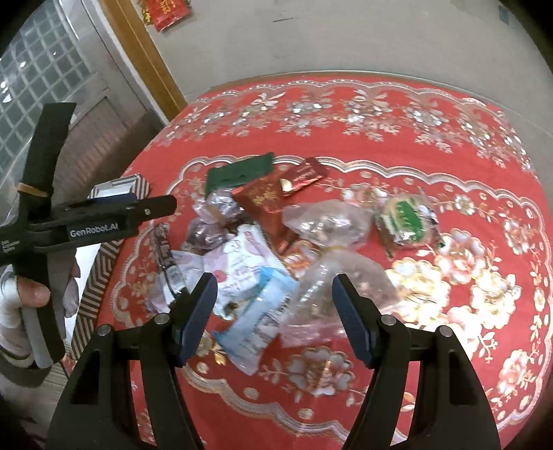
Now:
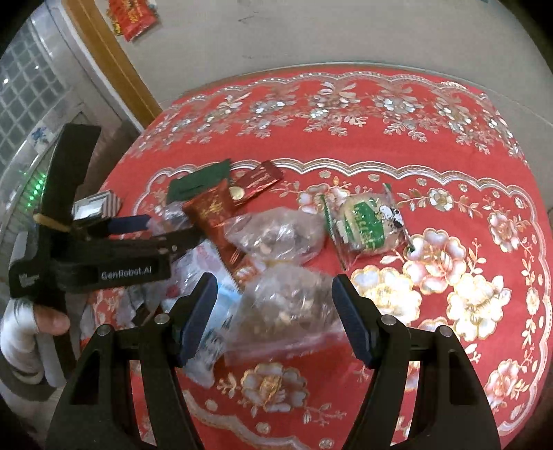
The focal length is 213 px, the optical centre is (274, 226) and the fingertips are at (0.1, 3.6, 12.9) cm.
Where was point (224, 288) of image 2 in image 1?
[278, 272]
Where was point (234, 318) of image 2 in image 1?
[291, 300]
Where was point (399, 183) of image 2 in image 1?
[430, 187]
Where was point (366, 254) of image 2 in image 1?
[406, 247]
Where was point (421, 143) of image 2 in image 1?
[447, 154]
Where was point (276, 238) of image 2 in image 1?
[334, 226]
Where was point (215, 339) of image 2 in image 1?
[267, 323]
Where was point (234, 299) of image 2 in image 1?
[287, 284]
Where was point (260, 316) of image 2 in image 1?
[317, 299]
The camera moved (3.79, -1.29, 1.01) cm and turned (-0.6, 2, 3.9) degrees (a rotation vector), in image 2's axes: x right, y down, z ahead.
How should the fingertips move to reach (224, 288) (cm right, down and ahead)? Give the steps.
Match in image 1: (278, 272)
Lens distortion: small
With the camera's turn undone = (278, 272) rotated by (0.6, -2, -3.9) degrees = (274, 270)
Parallax in x = 274 − 224 = 50 px
Pixels from centre = 274 − 274 = 0 px
Depth = (focal length × move right − pixels from centre × move ahead) / parallax = (213 × 3.79 − 0 × 1.01) / 50 = (807.27 − 0) / 50 = 807.27 / 50 = 16.1 cm
Right of the camera ≈ -4.0 cm
Down from the camera ≈ 4.9 cm
Offset = (right, down, depth) − fingertips = (-4.0, 4.9, 16.1) − (0.1, 3.6, 12.9) = (-4.1, 1.3, 3.2) cm
If I closed now, would that point be between the fingertips? no
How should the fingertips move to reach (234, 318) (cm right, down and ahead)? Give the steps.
Match in image 1: (291, 300)
Lens distortion: too large to triangulate
Estimated depth ≈ 13.3 cm
Right of the camera ≈ -2.7 cm
Down from the camera ≈ 6.2 cm
Offset = (right, down, depth) − fingertips = (-2.7, 6.2, 13.3) − (0.1, 3.6, 12.9) = (-2.8, 2.6, 0.4) cm
If I closed now, would that point be between the fingertips? no
